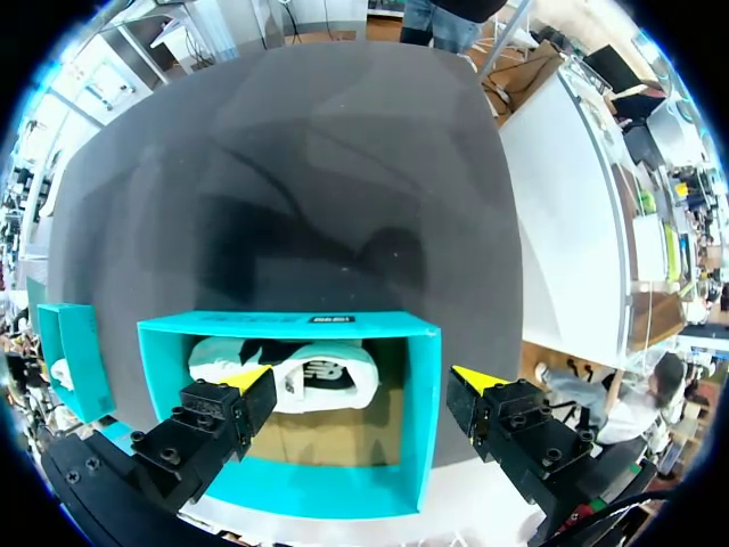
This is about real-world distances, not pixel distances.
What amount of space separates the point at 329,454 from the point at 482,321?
35.7cm

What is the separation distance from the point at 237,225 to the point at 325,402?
30.4 centimetres

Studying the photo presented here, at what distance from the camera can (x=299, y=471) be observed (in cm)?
32.2

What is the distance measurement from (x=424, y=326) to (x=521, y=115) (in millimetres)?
1207

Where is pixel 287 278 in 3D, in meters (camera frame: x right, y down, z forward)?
(-0.115, -0.001, 0.357)

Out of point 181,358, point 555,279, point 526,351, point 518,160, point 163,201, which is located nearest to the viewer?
point 181,358

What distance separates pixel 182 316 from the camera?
0.290m

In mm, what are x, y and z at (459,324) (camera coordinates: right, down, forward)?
(159, 74, 371)

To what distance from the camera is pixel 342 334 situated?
0.723 ft

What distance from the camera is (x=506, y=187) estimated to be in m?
0.383

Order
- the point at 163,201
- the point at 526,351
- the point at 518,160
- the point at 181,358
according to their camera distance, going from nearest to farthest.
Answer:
the point at 181,358 → the point at 163,201 → the point at 518,160 → the point at 526,351

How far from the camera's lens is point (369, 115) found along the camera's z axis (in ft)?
1.217

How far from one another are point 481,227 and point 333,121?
0.325m

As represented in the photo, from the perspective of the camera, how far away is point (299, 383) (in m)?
0.260

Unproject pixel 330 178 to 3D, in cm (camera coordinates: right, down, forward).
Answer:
(-5.2, -16.3, 36.5)

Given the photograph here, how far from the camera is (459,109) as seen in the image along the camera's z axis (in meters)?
0.382

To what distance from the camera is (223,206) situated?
0.354 meters

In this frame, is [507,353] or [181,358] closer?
[181,358]

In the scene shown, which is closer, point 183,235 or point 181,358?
point 181,358

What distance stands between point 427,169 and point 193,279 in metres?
0.452

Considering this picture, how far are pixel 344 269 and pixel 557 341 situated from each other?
0.940 meters

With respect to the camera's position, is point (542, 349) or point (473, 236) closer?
point (473, 236)

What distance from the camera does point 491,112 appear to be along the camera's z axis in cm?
38.9
